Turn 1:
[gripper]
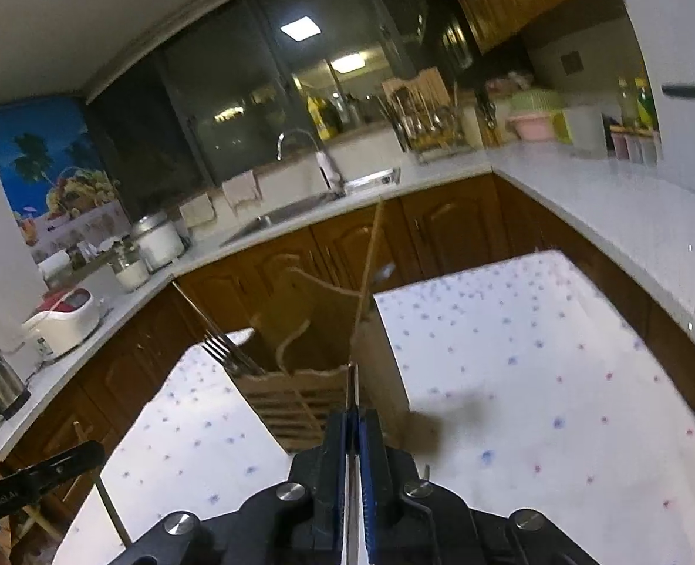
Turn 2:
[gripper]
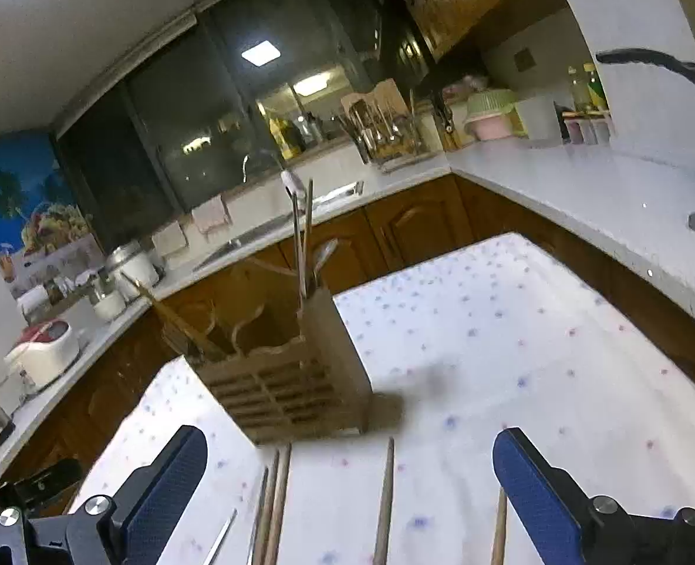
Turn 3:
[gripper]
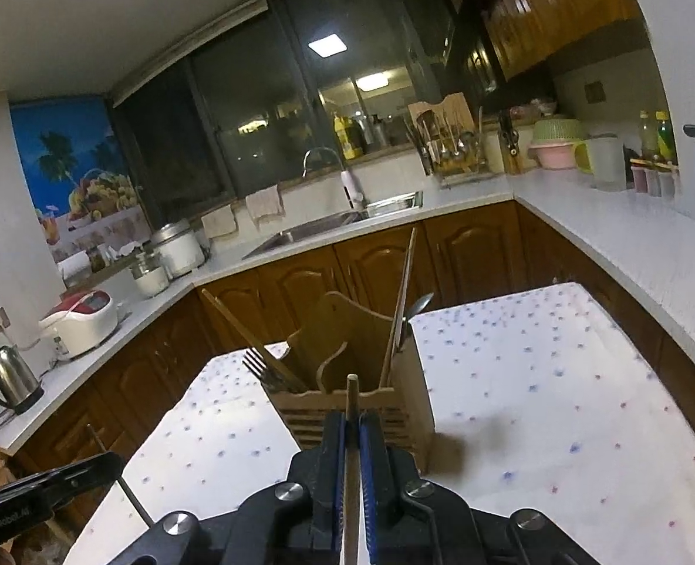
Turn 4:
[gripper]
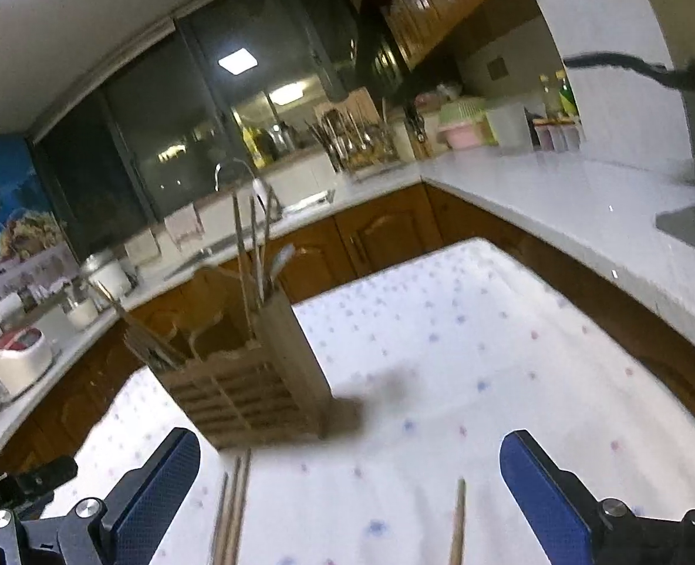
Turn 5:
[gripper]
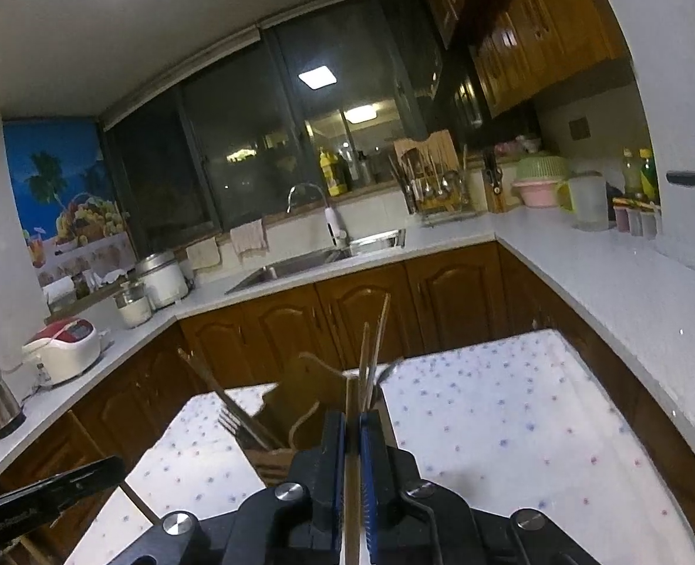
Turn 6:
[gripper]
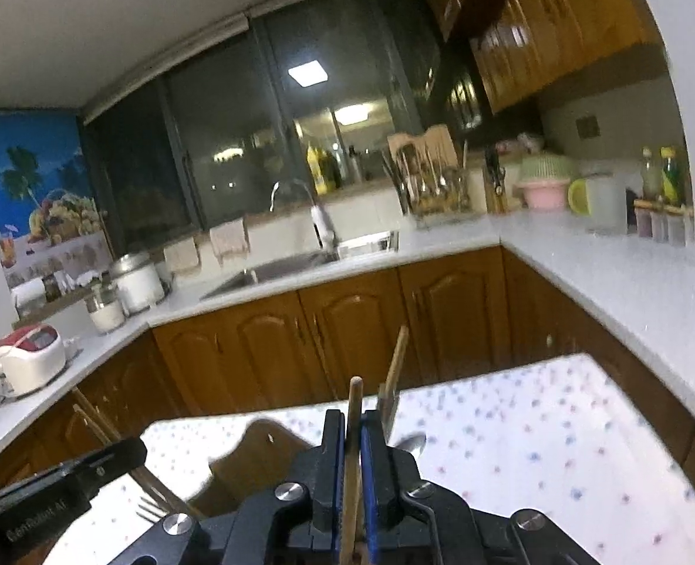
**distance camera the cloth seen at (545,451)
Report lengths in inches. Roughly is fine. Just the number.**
12

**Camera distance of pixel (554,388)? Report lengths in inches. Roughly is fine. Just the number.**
16

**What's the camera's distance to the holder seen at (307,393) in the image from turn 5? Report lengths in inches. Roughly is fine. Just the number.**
14

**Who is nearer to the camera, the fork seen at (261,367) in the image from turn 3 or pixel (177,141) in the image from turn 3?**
fork seen at (261,367) in the image from turn 3

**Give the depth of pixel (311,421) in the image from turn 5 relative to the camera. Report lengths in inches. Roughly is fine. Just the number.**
13

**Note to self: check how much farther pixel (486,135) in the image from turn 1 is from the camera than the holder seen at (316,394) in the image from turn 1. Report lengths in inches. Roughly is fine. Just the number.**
45

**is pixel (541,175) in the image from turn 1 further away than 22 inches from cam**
yes

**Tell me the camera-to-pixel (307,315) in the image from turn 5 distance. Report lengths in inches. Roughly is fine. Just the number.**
56

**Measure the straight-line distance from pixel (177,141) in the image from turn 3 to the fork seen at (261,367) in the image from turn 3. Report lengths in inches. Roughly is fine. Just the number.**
88

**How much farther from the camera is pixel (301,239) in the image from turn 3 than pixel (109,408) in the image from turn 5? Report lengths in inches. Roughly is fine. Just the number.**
21

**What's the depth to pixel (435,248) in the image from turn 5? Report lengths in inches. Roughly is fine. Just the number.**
50

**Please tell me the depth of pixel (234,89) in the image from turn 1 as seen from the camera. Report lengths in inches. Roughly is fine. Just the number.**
71

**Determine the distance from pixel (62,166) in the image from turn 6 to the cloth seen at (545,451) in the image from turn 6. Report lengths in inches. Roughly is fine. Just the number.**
99

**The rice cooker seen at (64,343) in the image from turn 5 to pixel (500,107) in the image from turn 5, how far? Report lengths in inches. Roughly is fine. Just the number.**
79

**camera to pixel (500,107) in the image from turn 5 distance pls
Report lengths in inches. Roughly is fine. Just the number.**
56

